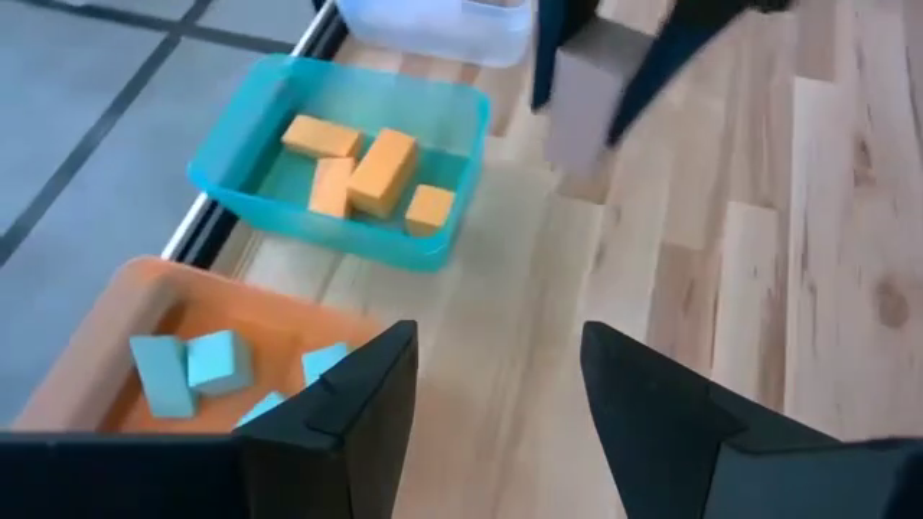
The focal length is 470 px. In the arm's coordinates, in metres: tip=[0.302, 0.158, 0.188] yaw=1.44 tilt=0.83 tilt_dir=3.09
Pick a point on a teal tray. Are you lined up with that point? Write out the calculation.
Teal tray: pixel (245, 199)
Going straight down, the gripper lands at: (509, 445)
Offset right in the image ≈ -0.167 m
Offset up in the image ≈ 0.145 m
Image right, in the arm's axes = (cos(yaw), sin(yaw)) = (cos(1.44), sin(1.44)) = (0.130, 0.991)
Image up, in the arm's axes = (-sin(yaw), cos(yaw)) = (-0.991, 0.130)
Move = offset right * image right + offset up * image up = -0.167 * (0.130, 0.991) + 0.145 * (-0.991, 0.130) = (-0.165, -0.147) m
Goal = tip + move = (0.302, 0.158) + (-0.165, -0.147) = (0.137, 0.011) m
Distance to move = sqrt((-0.165)^2 + (-0.147)^2) = 0.221 m
Lined up (within 0.02 m)? 0.221 >= 0.02, so no
